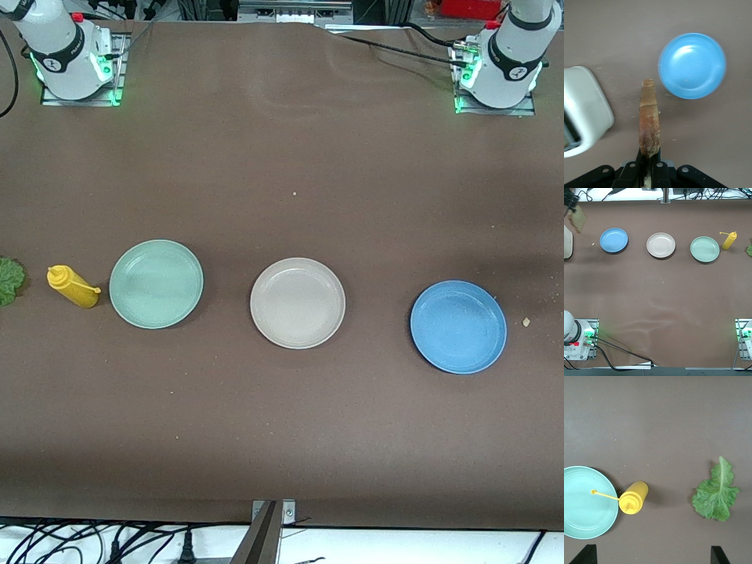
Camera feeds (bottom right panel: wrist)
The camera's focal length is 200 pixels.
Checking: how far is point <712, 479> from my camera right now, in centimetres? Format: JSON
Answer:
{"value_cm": 51.3}
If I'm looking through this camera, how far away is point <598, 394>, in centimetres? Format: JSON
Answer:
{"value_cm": 50.9}
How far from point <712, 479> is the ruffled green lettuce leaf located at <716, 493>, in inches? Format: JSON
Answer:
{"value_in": 1.6}
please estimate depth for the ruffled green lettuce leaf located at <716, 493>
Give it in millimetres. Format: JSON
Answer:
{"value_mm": 494}
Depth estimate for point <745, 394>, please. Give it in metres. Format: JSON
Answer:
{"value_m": 0.487}
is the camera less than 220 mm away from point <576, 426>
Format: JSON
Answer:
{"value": false}
